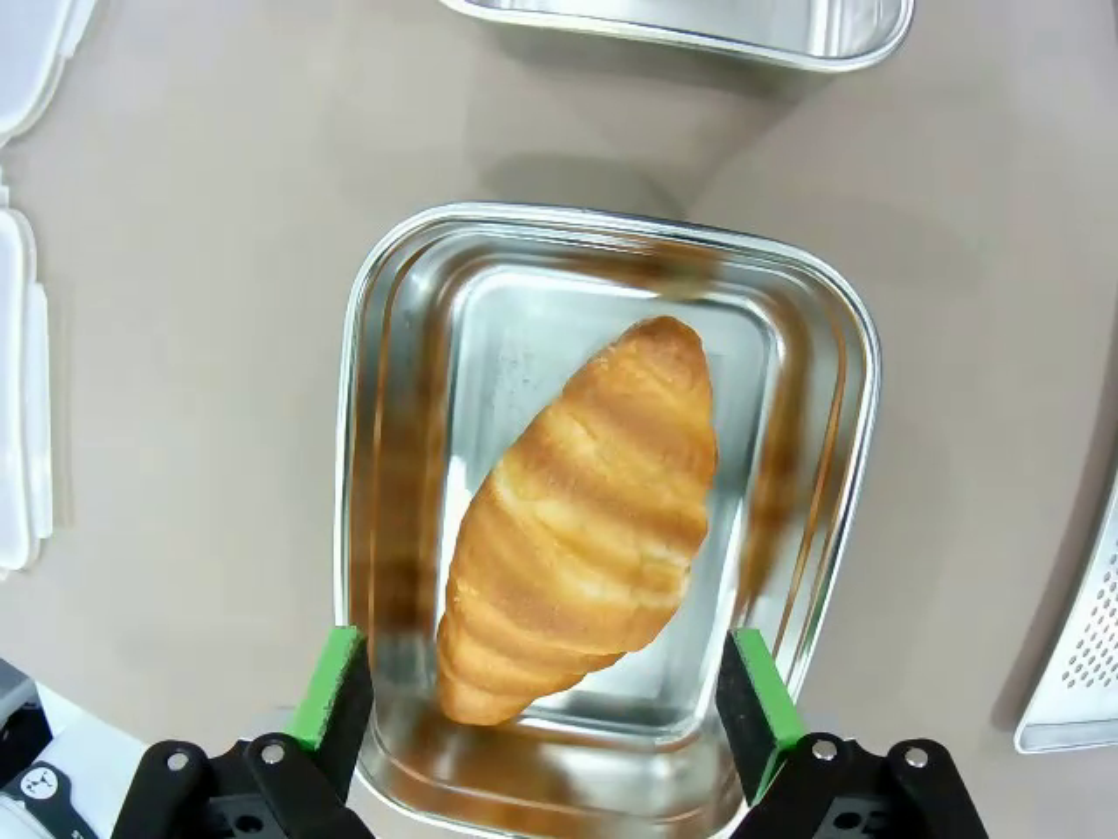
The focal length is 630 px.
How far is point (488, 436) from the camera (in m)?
0.199
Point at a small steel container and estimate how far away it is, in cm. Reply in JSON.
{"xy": [393, 315], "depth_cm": 15.9}
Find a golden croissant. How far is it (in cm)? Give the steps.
Location: (579, 523)
Edge pixels: (495, 467), (679, 604)
Size in the image = sqrt((679 - 495)**2 + (604 - 467)**2) = 229 px
Actual size ~ 6.5 cm
Depth = focal length * actual size / size in the image = 630 * 6.5 / 229 = 17.9 cm
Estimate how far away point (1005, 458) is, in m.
0.184
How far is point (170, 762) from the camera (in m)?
0.074
